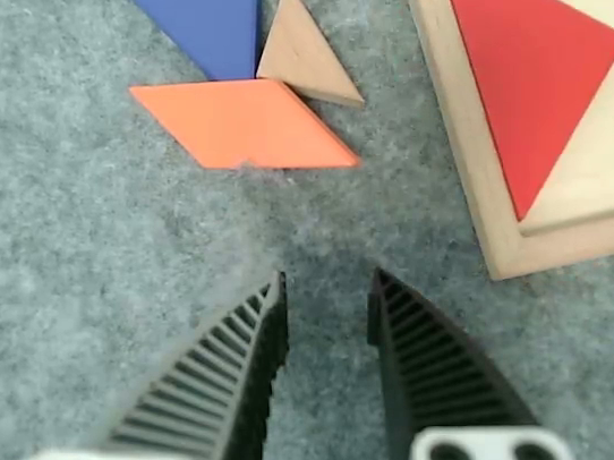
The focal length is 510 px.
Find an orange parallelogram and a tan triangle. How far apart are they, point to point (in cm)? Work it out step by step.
Orange parallelogram: pixel (244, 125), depth ≈ 14.5 cm
Tan triangle: pixel (300, 59), depth ≈ 15.1 cm
Offset in the image plane ≈ 2.6 cm
Depth offset = 15.1 - 14.5 = 0.6 cm
Distance = sqrt(offset in the image plane^2 + depth offset^2) = sqrt(2.6^2 + 0.6^2) = 2.7 cm
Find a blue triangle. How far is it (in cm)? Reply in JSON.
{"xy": [205, 6], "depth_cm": 15.5}
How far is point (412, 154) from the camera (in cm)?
15.0
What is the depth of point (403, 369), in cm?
9.7
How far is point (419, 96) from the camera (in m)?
0.154
